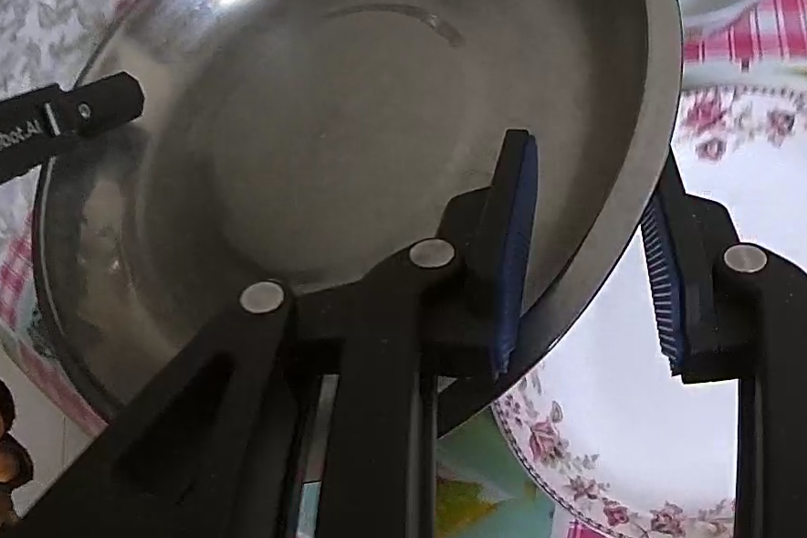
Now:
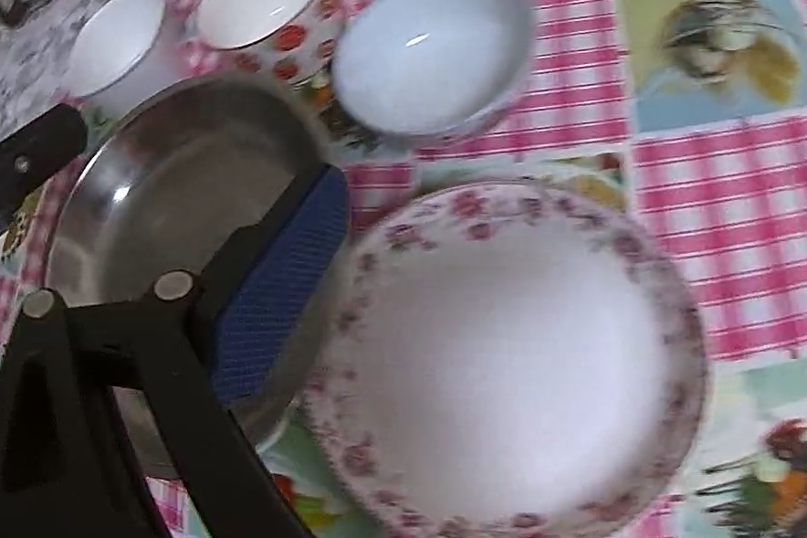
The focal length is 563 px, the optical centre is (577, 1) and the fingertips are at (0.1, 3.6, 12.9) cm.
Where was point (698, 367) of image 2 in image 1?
out of view
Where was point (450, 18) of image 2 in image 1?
out of view
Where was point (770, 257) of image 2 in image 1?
out of view
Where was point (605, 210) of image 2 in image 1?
out of view
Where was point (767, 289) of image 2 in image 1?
out of view
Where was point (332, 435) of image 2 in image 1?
[516, 412]
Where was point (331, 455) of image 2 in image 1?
[516, 437]
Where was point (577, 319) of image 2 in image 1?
out of view
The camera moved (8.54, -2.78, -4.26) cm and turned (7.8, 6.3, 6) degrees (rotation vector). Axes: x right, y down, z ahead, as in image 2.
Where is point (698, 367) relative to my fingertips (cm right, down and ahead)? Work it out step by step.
Match in image 1: out of view, so can't triangulate
Depth by eye ≈ 18.6 cm
Right of the camera ≈ 4.8 cm
Down from the camera ≈ 14.6 cm
Offset = (right, down, depth) - fingertips = (4.8, 14.6, 18.6) - (0.1, 3.6, 12.9) = (4.7, 11.0, 5.7) cm
Between the fingers? no
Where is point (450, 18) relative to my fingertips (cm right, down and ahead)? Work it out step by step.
Match in image 1: out of view, so can't triangulate
Depth by eye ≈ 33.1 cm
Right of the camera = (x - centre x) · depth / focal length = (450 - 577) · 33.1 / 563 = -7.5 cm
Down from the camera = (y - centre y) · depth / focal length = (18 - 1) · 33.1 / 563 = 1.0 cm
Offset = (right, down, depth) - fingertips = (-7.5, 1.0, 33.1) - (0.1, 3.6, 12.9) = (-7.6, -2.6, 20.2) cm
Between the fingers? no
